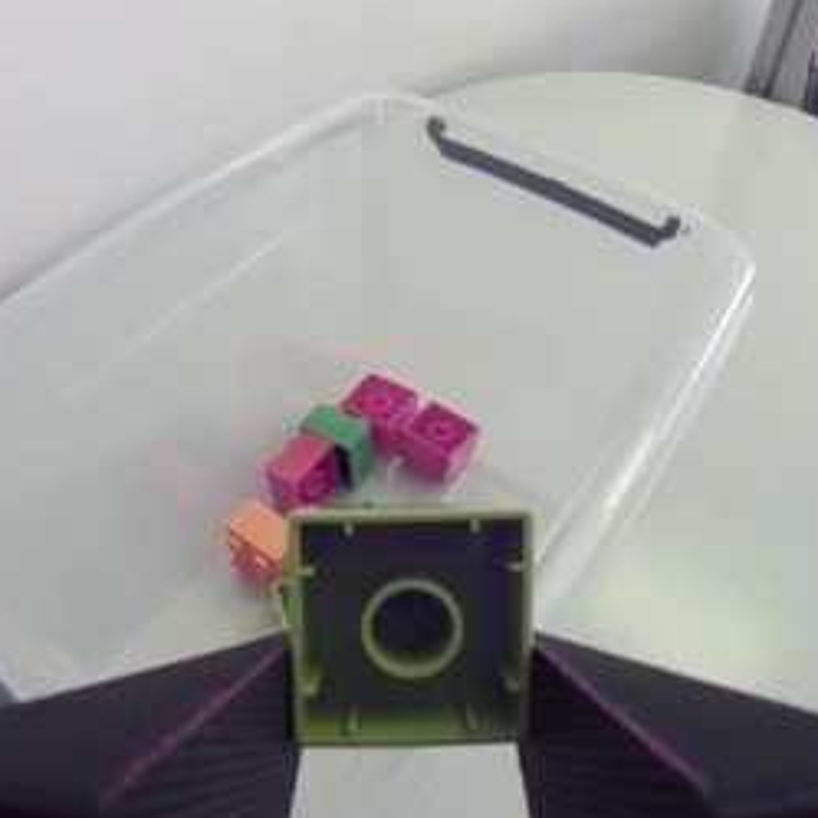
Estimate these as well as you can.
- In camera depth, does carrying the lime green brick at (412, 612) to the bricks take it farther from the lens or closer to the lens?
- farther
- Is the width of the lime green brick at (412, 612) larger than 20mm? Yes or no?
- yes
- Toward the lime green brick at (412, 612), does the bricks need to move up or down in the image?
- down
